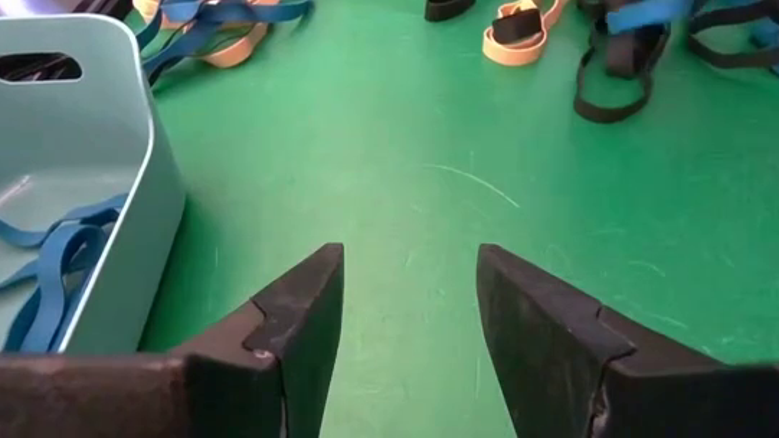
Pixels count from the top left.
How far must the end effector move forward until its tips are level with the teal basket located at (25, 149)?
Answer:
8.2 inches
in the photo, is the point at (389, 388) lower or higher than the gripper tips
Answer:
Lower
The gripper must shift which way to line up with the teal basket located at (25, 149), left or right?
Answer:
Left
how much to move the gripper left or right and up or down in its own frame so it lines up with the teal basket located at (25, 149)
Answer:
Left: 9.7 inches and down: 1.2 inches
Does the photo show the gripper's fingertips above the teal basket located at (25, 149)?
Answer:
No
